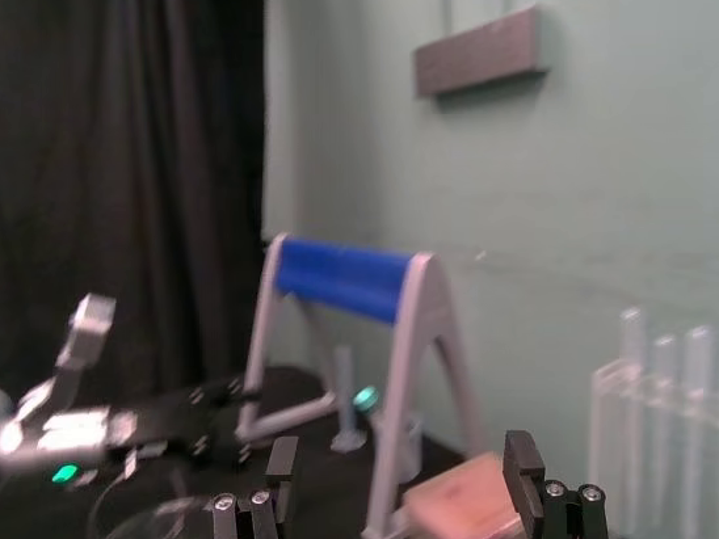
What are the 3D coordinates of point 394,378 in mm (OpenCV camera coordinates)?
(33, 102, 482)

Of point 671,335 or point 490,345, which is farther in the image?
point 490,345

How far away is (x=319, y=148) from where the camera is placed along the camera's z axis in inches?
51.22

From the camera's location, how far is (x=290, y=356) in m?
1.603

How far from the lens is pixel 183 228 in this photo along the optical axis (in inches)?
42.95

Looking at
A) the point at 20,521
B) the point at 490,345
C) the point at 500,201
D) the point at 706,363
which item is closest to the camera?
the point at 706,363

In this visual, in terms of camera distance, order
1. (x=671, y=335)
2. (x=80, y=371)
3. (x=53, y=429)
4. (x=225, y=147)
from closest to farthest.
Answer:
(x=80, y=371)
(x=53, y=429)
(x=671, y=335)
(x=225, y=147)

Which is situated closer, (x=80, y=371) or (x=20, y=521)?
(x=80, y=371)

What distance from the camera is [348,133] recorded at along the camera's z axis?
1.189 metres

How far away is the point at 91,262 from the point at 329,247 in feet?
2.752

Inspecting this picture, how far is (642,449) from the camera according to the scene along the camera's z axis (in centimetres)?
42.7

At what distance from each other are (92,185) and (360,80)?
2.135 feet

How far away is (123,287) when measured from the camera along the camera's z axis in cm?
118.9

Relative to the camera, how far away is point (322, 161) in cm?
129.8

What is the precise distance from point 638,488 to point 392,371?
231 millimetres

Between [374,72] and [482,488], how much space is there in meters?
0.868

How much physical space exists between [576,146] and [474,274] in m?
0.293

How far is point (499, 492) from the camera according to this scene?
475 millimetres

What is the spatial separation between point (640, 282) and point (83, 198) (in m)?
1.144

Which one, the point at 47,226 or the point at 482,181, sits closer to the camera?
the point at 482,181

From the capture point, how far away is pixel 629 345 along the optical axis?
0.395 meters

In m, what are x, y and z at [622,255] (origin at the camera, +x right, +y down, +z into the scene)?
(0.366, -0.020, 0.705)

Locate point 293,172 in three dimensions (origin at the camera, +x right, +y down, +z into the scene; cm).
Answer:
(-18.1, -26.7, 142.6)
